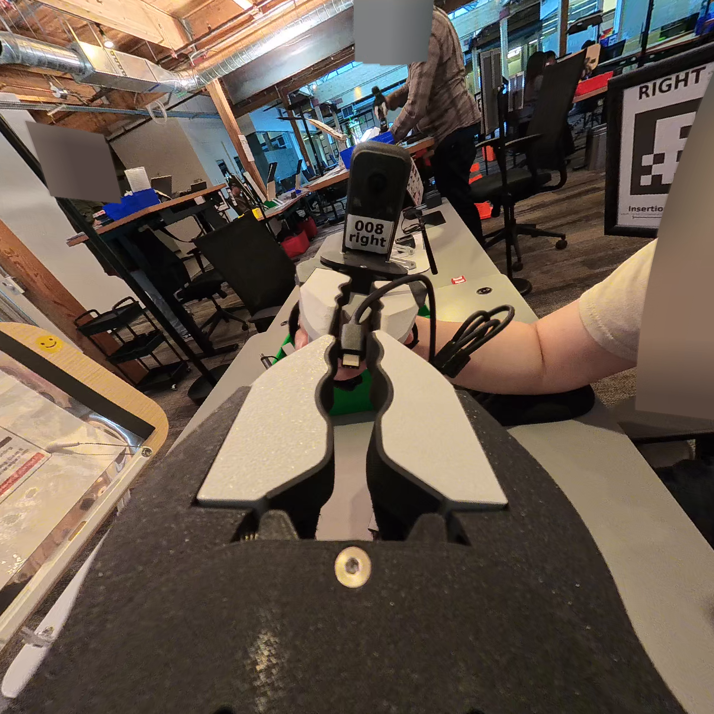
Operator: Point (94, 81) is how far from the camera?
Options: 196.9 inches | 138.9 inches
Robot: 138.9 inches
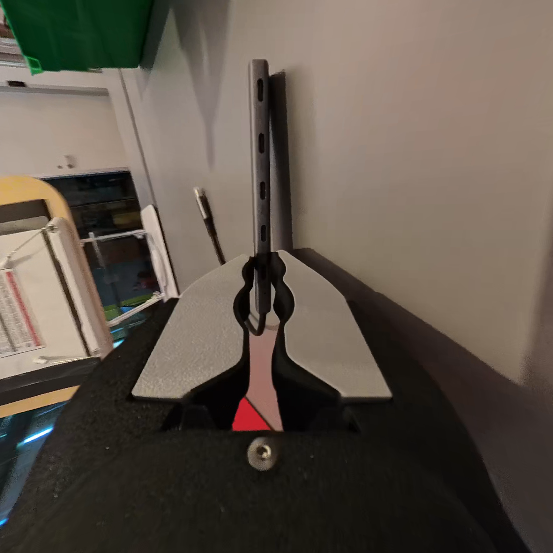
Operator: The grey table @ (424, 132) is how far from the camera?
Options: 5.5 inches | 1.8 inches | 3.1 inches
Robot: 3.1 inches
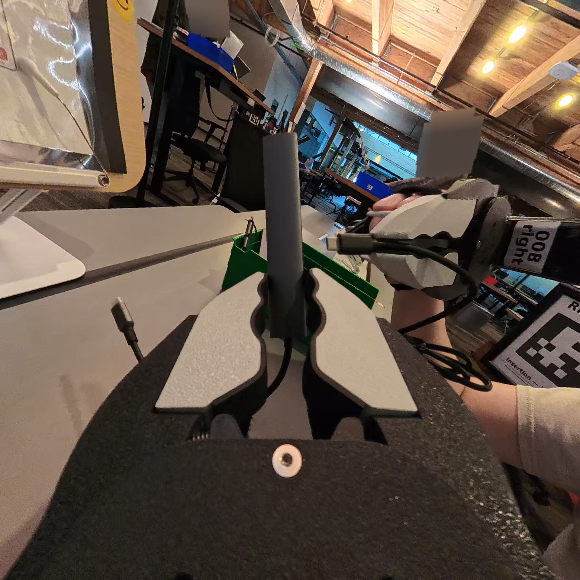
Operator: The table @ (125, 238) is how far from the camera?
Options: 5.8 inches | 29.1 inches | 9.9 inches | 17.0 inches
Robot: 17.0 inches
